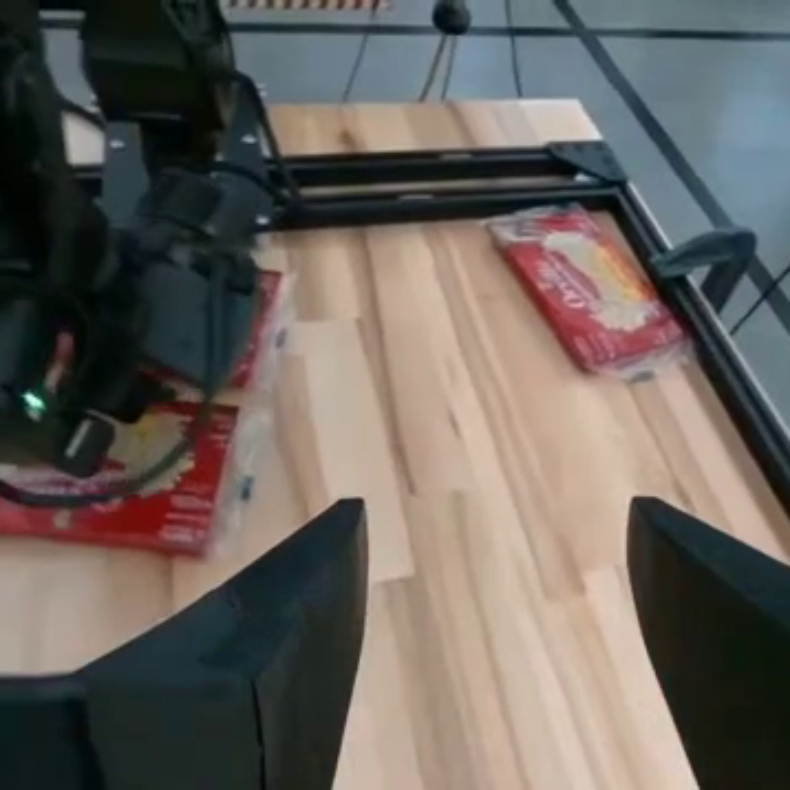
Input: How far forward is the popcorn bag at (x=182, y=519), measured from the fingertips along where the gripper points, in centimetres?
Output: 26.4
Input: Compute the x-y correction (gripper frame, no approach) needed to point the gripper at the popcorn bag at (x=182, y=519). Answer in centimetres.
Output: 15.7 to the left; 15.1 down
